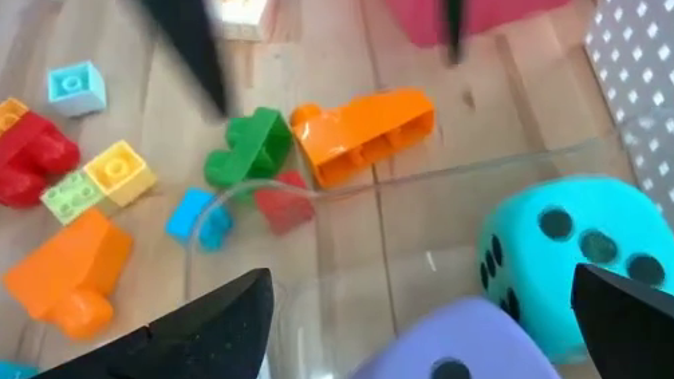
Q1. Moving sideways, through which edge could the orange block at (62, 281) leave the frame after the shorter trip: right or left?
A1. left

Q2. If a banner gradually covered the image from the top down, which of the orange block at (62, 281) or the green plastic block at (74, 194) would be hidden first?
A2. the green plastic block

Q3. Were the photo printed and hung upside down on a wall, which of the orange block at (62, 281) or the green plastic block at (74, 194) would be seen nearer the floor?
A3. the green plastic block

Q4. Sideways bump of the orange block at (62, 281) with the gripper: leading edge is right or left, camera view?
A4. left

